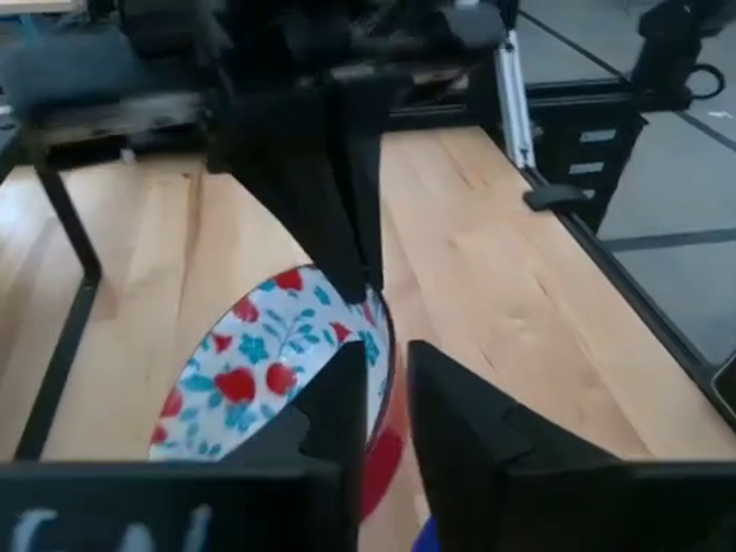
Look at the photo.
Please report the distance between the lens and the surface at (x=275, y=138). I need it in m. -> approx. 0.162m
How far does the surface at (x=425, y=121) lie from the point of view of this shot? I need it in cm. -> approx. 60.7cm
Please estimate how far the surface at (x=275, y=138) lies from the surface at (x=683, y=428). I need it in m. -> approx. 0.292m
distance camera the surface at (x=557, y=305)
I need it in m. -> approx. 0.380m
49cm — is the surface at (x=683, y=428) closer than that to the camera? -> yes
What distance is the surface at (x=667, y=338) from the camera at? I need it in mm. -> approx. 354mm
